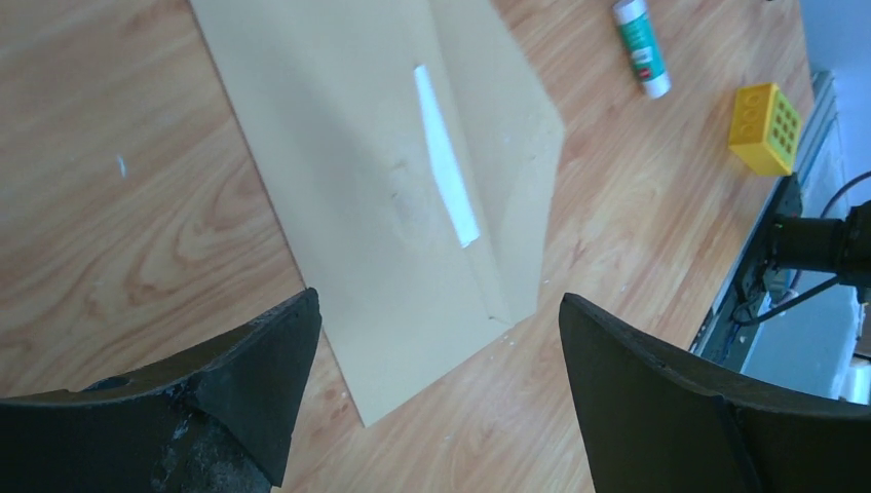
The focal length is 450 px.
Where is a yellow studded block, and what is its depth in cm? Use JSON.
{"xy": [766, 120], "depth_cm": 42.9}
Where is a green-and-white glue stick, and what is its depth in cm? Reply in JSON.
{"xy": [636, 43], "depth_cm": 32.0}
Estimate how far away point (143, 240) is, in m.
0.16
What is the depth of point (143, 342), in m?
0.17
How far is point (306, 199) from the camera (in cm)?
19.8
